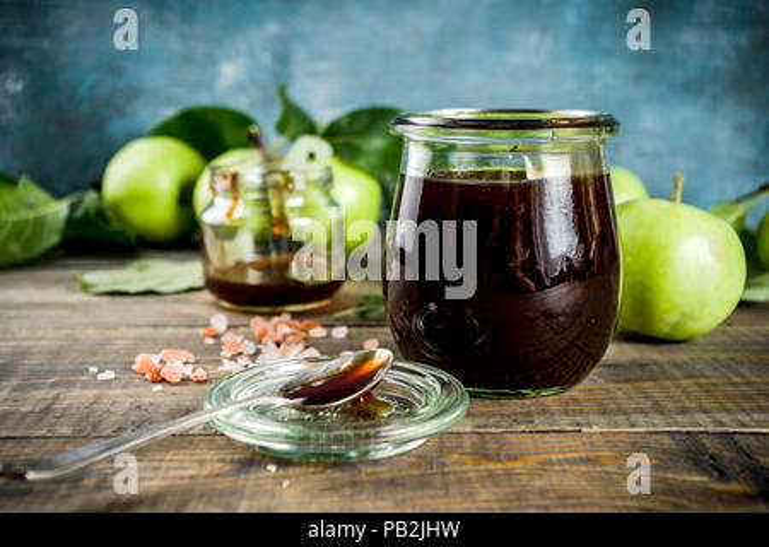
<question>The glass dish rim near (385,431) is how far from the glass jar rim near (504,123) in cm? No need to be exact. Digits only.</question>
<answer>10</answer>
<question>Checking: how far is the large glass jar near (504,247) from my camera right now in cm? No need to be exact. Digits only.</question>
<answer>40</answer>
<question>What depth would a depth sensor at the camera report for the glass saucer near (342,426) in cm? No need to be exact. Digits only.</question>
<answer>38</answer>
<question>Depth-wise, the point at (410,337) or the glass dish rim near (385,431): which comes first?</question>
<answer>glass dish rim near (385,431)</answer>
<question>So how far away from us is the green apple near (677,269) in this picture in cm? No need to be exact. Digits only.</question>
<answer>47</answer>
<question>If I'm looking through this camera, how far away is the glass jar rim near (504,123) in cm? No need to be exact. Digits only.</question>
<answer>39</answer>
